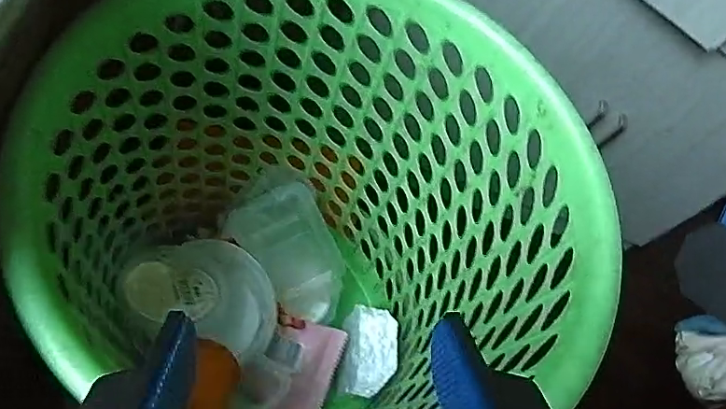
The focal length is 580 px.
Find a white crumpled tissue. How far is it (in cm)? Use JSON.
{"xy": [369, 352], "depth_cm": 37.4}
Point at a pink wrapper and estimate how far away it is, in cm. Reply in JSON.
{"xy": [319, 367], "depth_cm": 37.4}
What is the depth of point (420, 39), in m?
0.32
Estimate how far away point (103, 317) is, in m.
0.28
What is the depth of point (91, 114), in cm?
26.1
